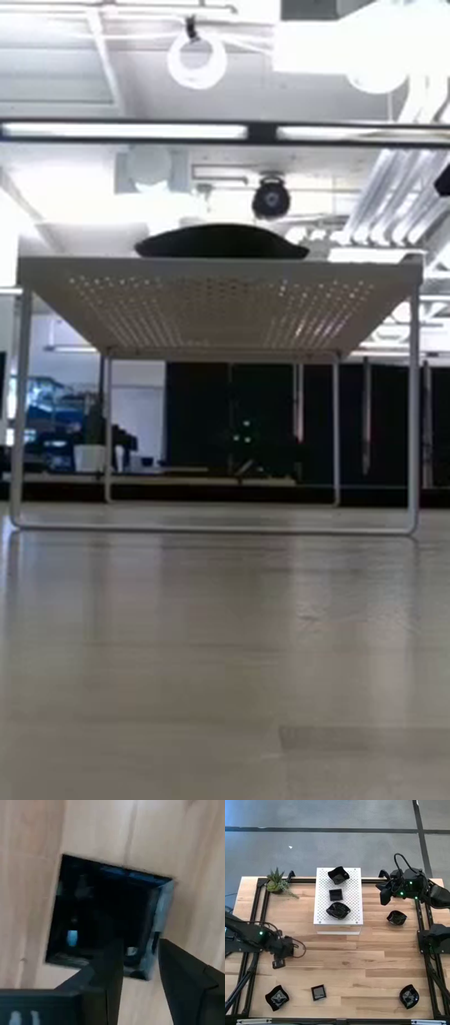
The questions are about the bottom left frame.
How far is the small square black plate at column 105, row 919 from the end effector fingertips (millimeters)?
I'd put it at 32 mm.
